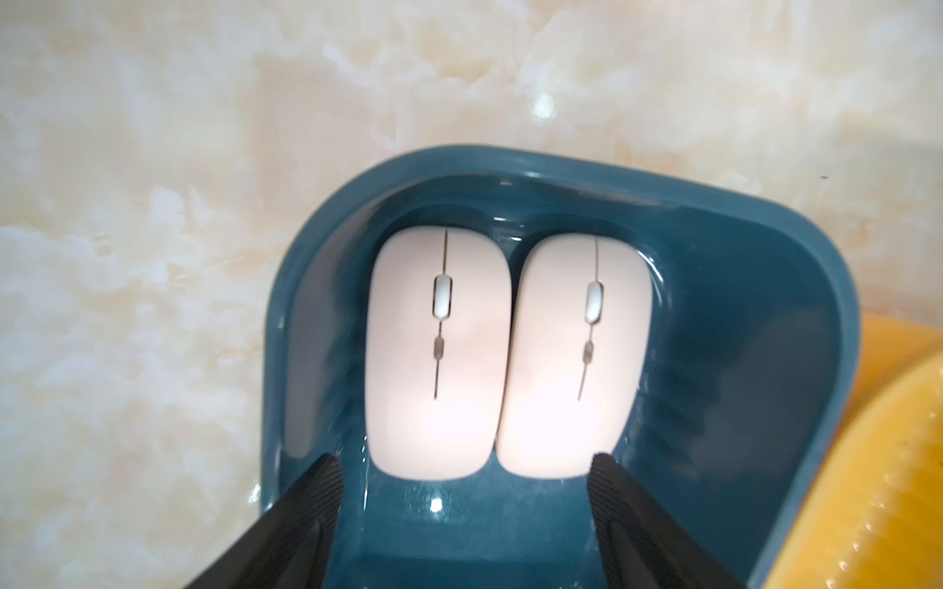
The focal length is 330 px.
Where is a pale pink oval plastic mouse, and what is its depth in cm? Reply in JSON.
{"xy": [584, 291], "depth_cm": 12.7}
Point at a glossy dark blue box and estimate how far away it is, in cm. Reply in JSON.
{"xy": [751, 361], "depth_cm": 11.6}
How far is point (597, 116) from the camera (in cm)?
13.5
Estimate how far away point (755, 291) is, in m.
0.109
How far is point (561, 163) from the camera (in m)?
0.075
